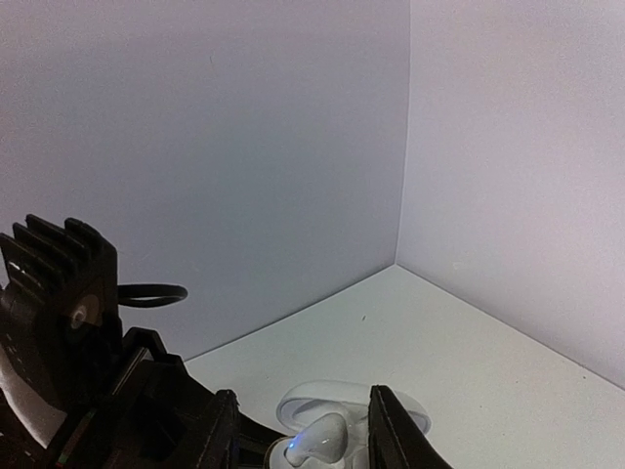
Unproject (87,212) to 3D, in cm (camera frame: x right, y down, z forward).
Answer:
(-26.2, -2.7, 34.4)

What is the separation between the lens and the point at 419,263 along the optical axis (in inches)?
28.80

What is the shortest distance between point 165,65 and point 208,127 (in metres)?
0.099

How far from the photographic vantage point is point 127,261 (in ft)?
1.298

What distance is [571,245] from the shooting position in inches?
17.29

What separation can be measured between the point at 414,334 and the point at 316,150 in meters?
0.360

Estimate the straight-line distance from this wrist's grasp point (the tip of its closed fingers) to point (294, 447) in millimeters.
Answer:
19

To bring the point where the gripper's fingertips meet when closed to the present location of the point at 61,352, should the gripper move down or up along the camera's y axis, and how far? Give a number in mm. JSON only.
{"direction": "up", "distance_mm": 23}

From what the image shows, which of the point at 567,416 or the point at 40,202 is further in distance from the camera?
the point at 567,416

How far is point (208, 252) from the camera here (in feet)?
1.542

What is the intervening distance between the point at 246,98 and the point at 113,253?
0.392 meters

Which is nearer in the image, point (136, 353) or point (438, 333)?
point (136, 353)

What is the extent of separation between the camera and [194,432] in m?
0.068

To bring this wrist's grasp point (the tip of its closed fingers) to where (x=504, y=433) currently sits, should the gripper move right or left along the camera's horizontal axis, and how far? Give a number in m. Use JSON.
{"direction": "right", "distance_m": 0.279}

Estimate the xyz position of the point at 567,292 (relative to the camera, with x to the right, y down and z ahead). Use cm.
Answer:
(46.0, 10.1, 46.0)

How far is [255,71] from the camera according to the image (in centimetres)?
41.5

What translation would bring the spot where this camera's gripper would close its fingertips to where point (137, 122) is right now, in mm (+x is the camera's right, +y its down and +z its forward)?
(-198, -185, 254)

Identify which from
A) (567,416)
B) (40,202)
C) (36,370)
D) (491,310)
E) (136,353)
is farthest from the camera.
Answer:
(491,310)

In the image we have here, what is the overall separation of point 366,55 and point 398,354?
511mm

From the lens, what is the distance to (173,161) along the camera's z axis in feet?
1.289

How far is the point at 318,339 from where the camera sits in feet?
1.830

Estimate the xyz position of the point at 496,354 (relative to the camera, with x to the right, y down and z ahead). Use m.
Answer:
(0.333, 0.208, 0.497)

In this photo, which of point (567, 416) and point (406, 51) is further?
point (406, 51)

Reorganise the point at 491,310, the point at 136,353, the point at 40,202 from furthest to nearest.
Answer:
the point at 491,310 > the point at 40,202 > the point at 136,353

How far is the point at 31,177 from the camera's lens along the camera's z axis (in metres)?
0.287

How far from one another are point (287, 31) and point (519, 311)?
2.090 feet

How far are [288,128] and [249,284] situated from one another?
0.832ft
